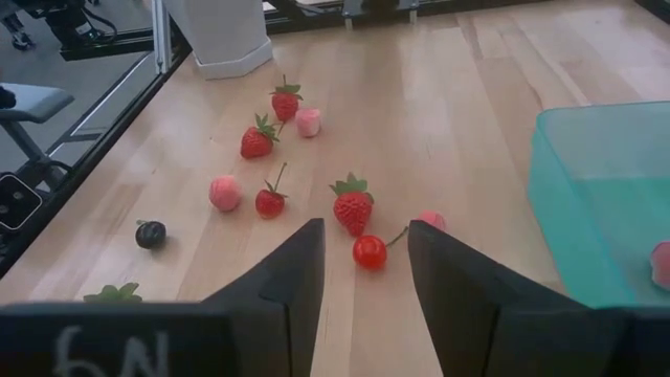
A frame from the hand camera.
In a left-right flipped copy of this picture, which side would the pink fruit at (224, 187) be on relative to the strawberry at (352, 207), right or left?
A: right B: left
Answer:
A
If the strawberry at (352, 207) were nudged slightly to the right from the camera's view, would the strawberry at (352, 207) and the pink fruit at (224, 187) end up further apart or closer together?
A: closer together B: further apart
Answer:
B
